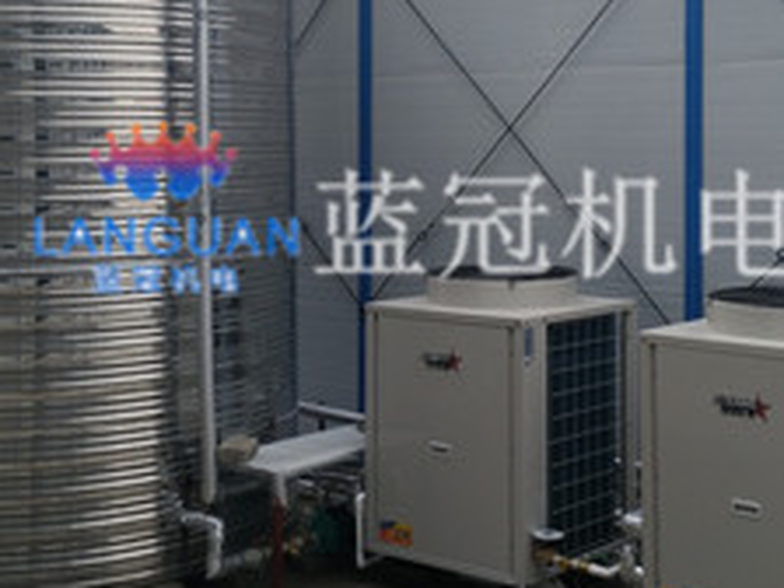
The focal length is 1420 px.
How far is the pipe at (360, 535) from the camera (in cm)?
540.0
